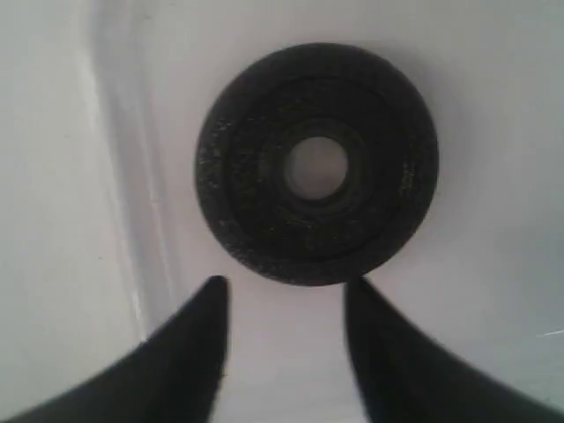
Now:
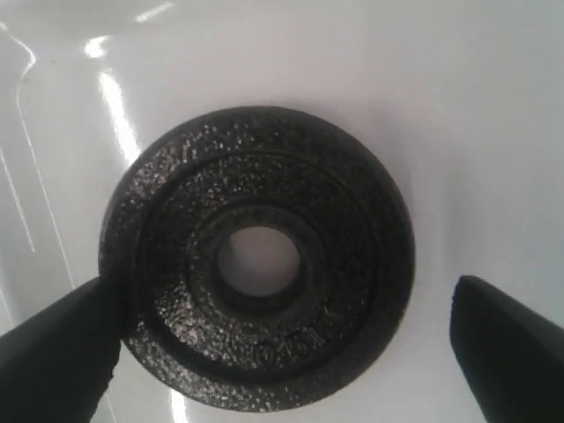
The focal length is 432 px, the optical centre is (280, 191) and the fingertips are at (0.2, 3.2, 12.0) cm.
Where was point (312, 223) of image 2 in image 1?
[361, 135]
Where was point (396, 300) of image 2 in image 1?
[423, 200]
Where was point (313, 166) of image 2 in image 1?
[367, 89]
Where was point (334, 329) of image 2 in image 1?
[372, 221]
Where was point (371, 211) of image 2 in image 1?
[408, 125]
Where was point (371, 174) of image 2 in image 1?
[411, 96]
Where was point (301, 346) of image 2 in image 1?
[345, 235]
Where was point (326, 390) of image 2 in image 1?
[366, 267]
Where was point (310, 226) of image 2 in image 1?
[361, 137]
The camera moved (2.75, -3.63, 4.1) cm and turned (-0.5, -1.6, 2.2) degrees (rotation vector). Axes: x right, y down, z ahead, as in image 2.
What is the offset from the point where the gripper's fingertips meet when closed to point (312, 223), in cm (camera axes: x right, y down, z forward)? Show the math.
Same point in image 1: (361, 135)
Lens distortion: small
Corrected for the turn = (361, 135) rotated by (0.5, 1.6, -2.2) degrees = (371, 128)
Shift in y = 128 - 223 = -95 px
Pixels from centre = 128 - 191 = -63 px
Depth = (focal length * move down - pixels from centre * move ahead) / shift = (432 * (-3.63) - (-63) * 4.1) / (-95) = (-1568.16 - (-258.3)) / (-95) = -1309.86 / (-95) = 13.8 cm
Right of the camera = (x - centre x) * depth / focal length = (312 - 280) * 13.8 / 432 = 1.0 cm
Down from the camera = (y - centre y) * depth / focal length = (223 - 191) * 13.8 / 432 = 1.0 cm
From the fingertips = (right, down, depth) - fingertips = (1.0, 1.0, 13.8) - (0.2, 3.2, 12.0) = (0.8, -2.2, 1.8) cm
Would the fingertips close on that exact spot? no
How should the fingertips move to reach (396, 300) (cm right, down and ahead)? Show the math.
Same point in image 1: (423, 200)
Lens distortion: small
Corrected for the turn = (423, 200) rotated by (0.5, 1.6, -2.2) degrees = (437, 191)
Shift in y = 191 - 300 = -109 px
Pixels from centre = 191 - 191 = 0 px
Depth = (focal length * move down - pixels from centre * move ahead) / shift = (432 * (-3.63) - 0 * 4.1) / (-109) = (-1568.16 - 0) / (-109) = -1568.16 / (-109) = 14.4 cm
Right of the camera = (x - centre x) * depth / focal length = (396 - 280) * 14.4 / 432 = 3.9 cm
Down from the camera = (y - centre y) * depth / focal length = (300 - 191) * 14.4 / 432 = 3.6 cm
From the fingertips = (right, down, depth) - fingertips = (3.9, 3.6, 14.4) - (0.2, 3.2, 12.0) = (3.7, 0.4, 2.4) cm
Would the fingertips close on that exact spot? no
